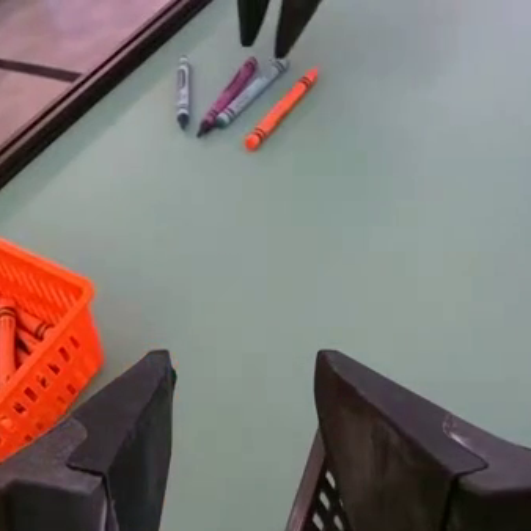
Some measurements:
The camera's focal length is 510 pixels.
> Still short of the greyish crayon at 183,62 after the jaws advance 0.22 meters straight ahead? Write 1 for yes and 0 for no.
1
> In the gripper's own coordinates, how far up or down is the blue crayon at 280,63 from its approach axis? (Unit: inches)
The gripper's vertical error to the blue crayon at 280,63, expressed in its own frame, is 3.2 inches up.
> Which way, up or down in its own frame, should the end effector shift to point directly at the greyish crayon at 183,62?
Shift up.
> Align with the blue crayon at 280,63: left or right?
Going by the photo, right.
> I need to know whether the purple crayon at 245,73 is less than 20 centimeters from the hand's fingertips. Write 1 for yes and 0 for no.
0
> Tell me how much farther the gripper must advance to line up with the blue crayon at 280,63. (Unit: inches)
11.4 inches from the fingertips.
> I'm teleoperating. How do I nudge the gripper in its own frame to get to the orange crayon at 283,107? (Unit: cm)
Go 4.4 centimeters to the right, 5.3 centimeters up and 24.5 centimeters forward.
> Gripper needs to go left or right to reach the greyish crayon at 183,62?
Left, I think.
